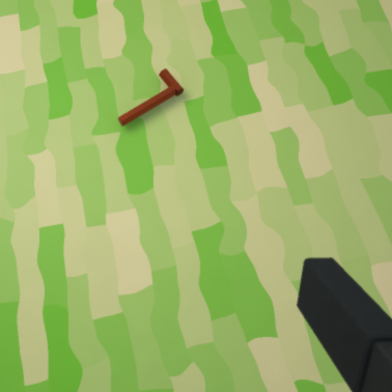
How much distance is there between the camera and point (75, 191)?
22.7 centimetres

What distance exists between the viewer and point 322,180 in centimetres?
24.8

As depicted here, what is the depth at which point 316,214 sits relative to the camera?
24.0 cm

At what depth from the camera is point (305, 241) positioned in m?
0.234

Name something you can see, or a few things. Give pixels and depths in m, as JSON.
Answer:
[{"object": "hex key", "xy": [155, 99], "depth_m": 0.247}]

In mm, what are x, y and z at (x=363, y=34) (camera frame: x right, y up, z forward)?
(118, 119, 290)

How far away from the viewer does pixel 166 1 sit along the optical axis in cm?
28.5

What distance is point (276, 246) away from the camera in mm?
230

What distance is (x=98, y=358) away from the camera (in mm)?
197

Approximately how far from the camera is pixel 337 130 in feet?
0.856
